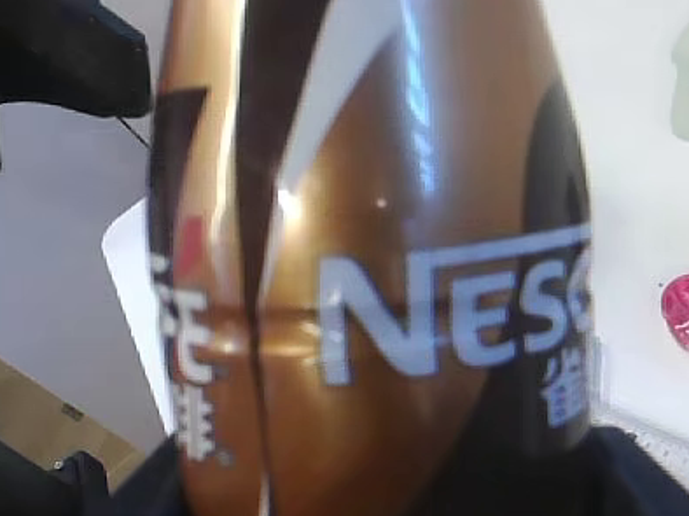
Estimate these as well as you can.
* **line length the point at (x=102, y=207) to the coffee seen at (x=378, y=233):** 131.2 cm
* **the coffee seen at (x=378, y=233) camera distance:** 8.4 cm
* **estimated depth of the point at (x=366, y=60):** 8.3 cm
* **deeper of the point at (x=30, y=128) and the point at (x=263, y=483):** The point at (x=30, y=128)
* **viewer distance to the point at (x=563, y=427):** 9.4 cm
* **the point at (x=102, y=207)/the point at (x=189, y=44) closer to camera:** The point at (x=189, y=44)
